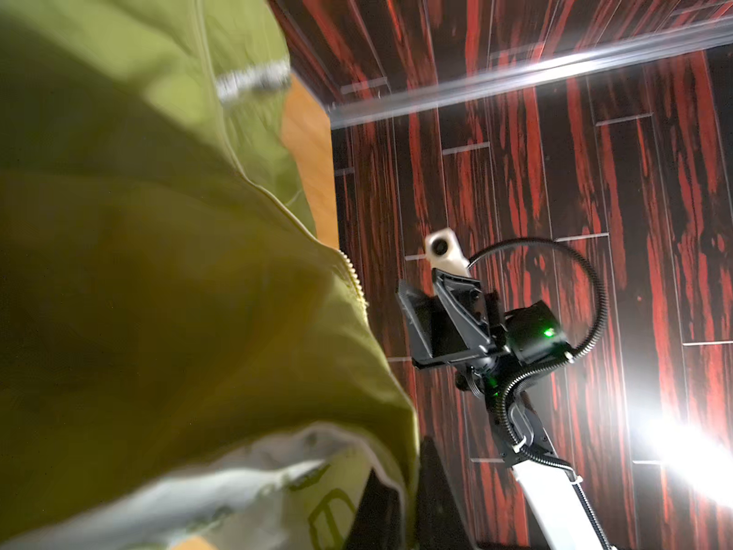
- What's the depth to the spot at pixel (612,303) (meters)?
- Its depth is about 0.594 metres.
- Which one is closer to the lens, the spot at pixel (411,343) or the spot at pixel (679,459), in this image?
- The spot at pixel (411,343) is nearer the lens.
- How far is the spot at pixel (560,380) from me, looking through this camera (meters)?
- Approximately 0.625 metres.
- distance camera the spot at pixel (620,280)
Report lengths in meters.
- It's 0.591 metres away.
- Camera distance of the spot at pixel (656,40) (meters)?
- 0.569 metres.
